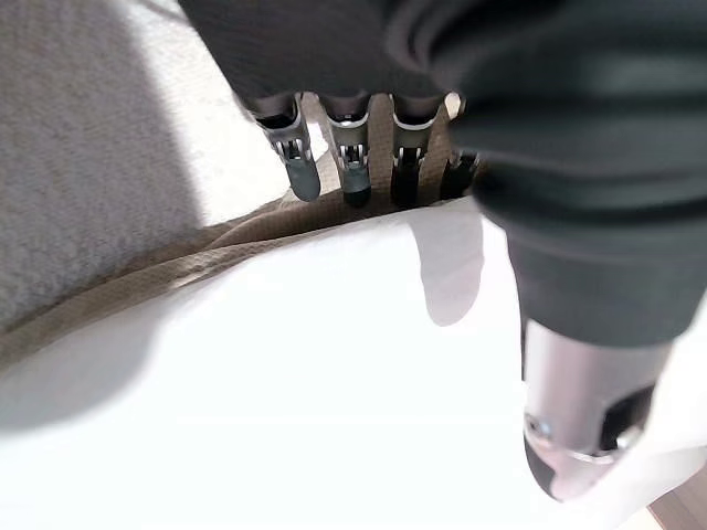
In terms of distance to the camera, between the point at (175, 136) and the point at (601, 313) the larger belongs to the point at (175, 136).
Comparing the point at (394, 50) and the point at (246, 87), the more distant object is the point at (246, 87).
The actual distance between the point at (394, 50) and the point at (175, 136) is close to 0.146 meters.
The range from the camera to the point at (676, 135) is 0.043 meters.
